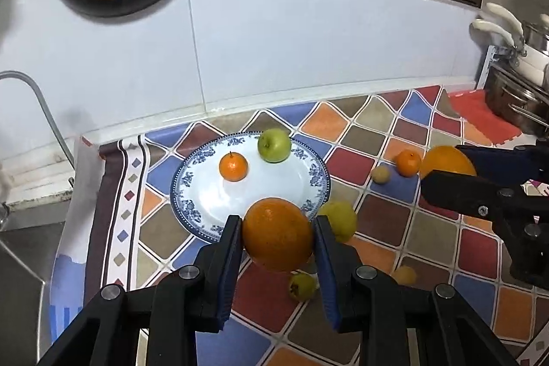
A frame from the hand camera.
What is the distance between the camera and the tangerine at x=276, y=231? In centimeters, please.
10.4 cm
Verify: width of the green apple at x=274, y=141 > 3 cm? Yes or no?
yes
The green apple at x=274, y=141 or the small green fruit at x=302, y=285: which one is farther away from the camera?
the green apple
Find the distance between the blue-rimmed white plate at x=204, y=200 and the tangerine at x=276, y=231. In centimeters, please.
26.0 cm
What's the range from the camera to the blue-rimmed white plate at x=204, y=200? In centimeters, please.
34.4 cm
